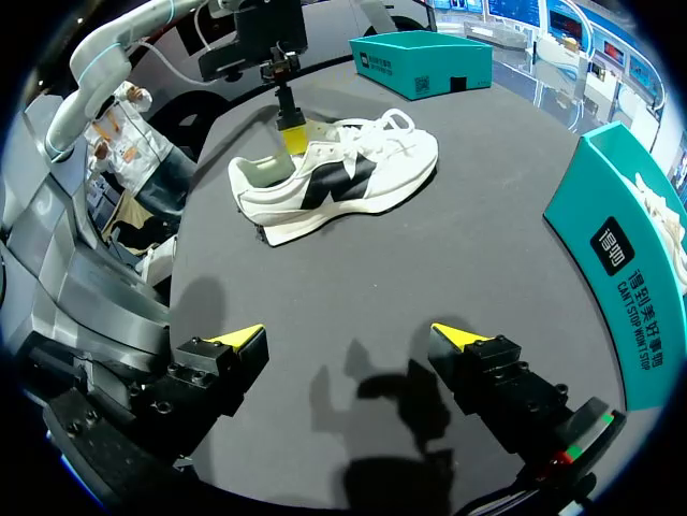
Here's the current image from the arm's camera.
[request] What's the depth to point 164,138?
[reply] Around 835 mm
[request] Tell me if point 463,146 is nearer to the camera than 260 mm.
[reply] No
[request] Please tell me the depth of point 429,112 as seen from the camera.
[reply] Around 411 mm
